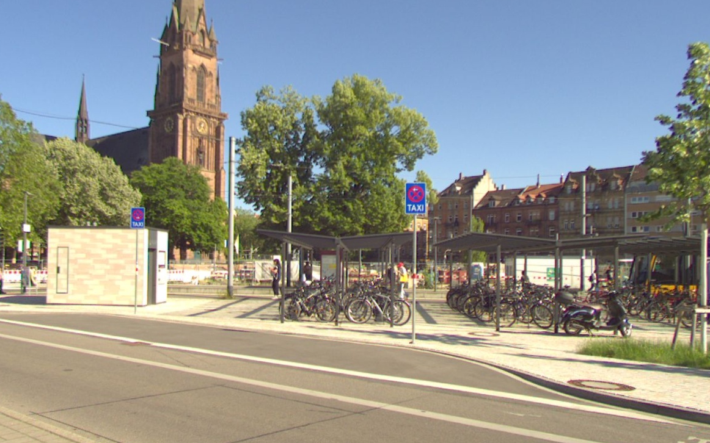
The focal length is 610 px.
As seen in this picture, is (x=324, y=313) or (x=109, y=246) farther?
(x=109, y=246)

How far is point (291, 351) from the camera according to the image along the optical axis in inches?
445

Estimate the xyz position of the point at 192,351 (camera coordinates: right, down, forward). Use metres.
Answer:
(-3.02, 2.34, 10.98)

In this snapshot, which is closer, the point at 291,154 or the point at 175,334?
the point at 175,334

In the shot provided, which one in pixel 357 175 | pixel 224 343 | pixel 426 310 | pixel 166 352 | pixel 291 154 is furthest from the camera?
pixel 291 154

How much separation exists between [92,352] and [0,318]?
8.80 metres

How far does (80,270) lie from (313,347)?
13.5m

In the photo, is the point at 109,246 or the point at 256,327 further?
the point at 109,246

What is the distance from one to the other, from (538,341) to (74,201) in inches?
2525

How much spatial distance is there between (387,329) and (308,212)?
4345 cm

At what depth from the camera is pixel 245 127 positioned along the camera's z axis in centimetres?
6369

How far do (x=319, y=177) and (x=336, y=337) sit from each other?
5122 centimetres

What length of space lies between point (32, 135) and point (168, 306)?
166 feet

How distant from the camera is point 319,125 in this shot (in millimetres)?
65944

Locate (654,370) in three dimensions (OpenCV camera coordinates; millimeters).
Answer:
(4649, 2280, 9947)

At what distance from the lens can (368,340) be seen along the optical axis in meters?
12.8

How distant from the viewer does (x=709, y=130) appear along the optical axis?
1187 cm

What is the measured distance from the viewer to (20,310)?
62.2ft

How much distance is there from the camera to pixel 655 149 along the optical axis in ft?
43.0

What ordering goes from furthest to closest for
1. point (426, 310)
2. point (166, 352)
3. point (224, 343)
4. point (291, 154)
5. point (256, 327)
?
point (291, 154), point (426, 310), point (256, 327), point (224, 343), point (166, 352)

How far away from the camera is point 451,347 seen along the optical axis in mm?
12212

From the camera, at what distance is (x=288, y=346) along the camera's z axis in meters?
11.9

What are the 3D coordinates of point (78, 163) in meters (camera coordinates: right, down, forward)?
(-32.77, -6.75, 69.76)
